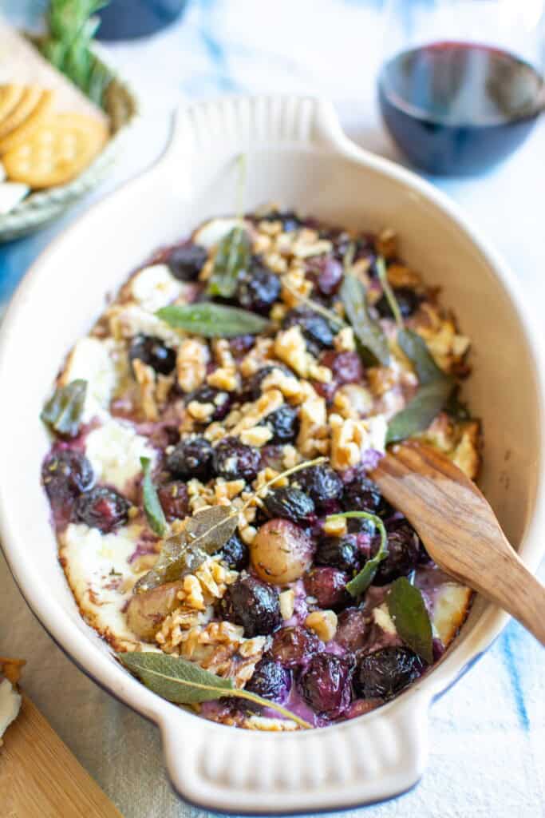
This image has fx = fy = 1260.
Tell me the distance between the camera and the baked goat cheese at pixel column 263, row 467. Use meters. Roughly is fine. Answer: About 0.44 meters from the camera.
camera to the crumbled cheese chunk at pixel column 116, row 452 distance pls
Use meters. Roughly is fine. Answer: Somewhere near 0.46 meters.
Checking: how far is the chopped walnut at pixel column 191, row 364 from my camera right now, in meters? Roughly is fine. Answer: Depth: 0.47 meters.
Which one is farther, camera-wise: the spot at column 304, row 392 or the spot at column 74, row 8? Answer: the spot at column 74, row 8
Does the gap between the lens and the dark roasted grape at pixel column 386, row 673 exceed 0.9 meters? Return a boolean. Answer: False
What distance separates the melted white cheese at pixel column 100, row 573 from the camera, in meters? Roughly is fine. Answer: About 0.42 meters from the camera.
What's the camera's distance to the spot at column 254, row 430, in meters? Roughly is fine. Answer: I'd say 0.44 meters.
